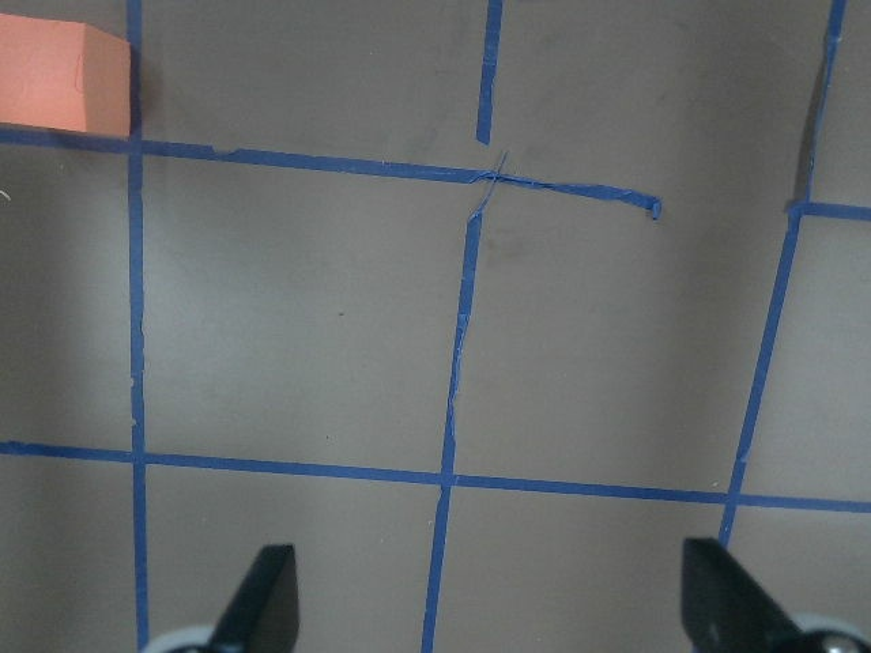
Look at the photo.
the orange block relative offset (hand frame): left by 23.8 cm, up by 18.9 cm, forward by 23.5 cm
